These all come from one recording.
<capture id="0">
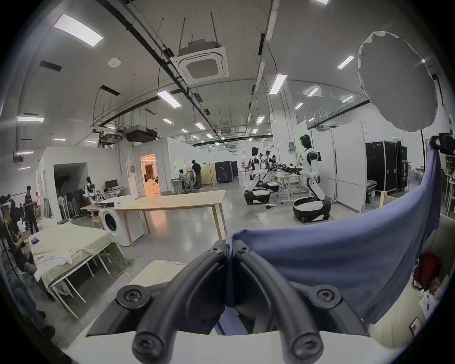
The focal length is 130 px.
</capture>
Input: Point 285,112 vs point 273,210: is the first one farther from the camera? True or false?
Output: True
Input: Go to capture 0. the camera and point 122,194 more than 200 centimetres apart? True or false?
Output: True
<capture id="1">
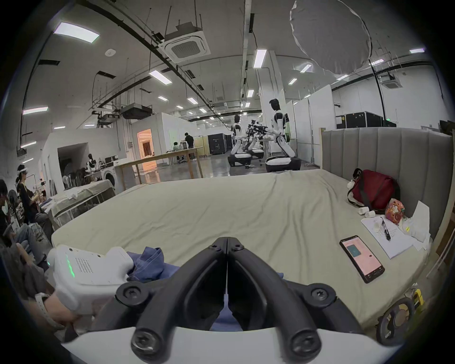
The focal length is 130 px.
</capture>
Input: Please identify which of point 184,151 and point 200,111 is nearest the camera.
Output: Point 184,151
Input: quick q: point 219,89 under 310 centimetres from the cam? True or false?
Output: False
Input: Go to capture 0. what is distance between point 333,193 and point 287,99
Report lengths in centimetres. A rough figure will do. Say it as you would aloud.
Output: Four hundred forty-nine centimetres
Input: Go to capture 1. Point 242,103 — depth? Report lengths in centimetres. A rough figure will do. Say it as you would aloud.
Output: Seven hundred fifty-six centimetres
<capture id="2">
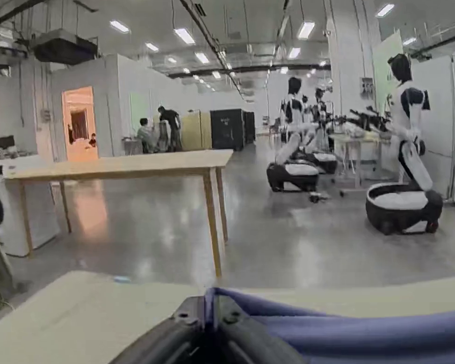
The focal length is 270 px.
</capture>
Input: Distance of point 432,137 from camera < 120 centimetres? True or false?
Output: False
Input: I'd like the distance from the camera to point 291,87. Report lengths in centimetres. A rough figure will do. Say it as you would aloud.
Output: Three hundred forty-one centimetres
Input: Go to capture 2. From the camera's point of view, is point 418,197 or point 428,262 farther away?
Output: Point 418,197
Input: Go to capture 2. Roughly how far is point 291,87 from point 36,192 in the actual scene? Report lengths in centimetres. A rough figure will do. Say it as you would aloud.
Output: Three hundred twenty-six centimetres
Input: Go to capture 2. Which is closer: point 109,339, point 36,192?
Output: Point 109,339
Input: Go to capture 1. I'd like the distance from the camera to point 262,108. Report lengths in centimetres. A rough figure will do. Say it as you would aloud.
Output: Five hundred thirty-seven centimetres
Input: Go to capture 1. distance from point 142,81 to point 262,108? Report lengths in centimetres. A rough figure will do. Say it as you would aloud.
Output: Five hundred twelve centimetres
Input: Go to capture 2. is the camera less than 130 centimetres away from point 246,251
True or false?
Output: False
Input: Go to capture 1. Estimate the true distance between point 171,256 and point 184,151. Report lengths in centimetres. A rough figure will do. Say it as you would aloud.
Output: One hundred eighty-two centimetres
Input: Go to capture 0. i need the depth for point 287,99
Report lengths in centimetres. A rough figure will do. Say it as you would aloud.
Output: Four hundred eighty-six centimetres
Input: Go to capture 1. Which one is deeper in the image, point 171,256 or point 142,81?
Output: Point 142,81
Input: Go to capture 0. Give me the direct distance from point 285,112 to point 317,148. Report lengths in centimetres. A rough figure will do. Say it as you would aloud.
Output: Two hundred seventy-two centimetres
